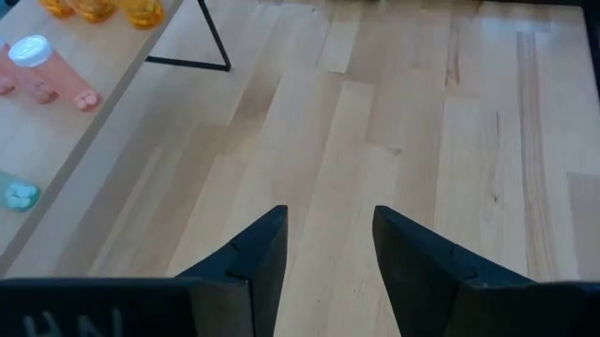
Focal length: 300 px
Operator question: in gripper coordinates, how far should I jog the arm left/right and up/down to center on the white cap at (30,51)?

left by 208 mm, up by 62 mm

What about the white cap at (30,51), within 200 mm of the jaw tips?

nope

